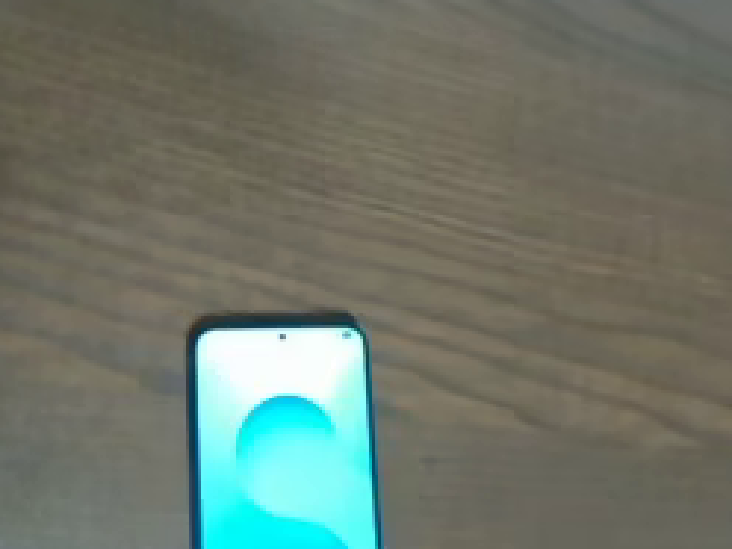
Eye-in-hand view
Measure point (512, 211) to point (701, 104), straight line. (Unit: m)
0.153 m
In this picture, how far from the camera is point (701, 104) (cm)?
53.3 cm
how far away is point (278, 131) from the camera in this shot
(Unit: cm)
40.5 cm
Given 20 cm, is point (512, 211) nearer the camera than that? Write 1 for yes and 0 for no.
0
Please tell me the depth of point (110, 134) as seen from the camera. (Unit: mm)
370 mm
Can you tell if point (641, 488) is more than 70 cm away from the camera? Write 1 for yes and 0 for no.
0
